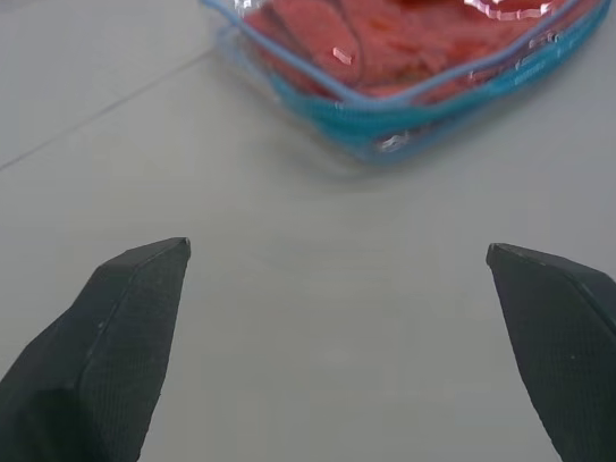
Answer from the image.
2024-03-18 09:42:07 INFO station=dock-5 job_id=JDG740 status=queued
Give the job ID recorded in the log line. JDG740
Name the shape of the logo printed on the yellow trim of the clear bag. The trim on the clear bag is blue, not yellow, and no logo can be seen on it.
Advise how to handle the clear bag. Grip its edge gently
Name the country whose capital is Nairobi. Kenya
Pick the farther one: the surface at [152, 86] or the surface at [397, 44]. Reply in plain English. Probably the surface at [152, 86].
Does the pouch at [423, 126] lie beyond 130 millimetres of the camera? Yes
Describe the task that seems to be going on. The gripper seems to be approaching a clear pouch on a pale surface, perhaps to pick it up or open it.
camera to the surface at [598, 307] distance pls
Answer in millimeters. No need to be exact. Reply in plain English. Roughly 66 millimetres from the viewpoint.
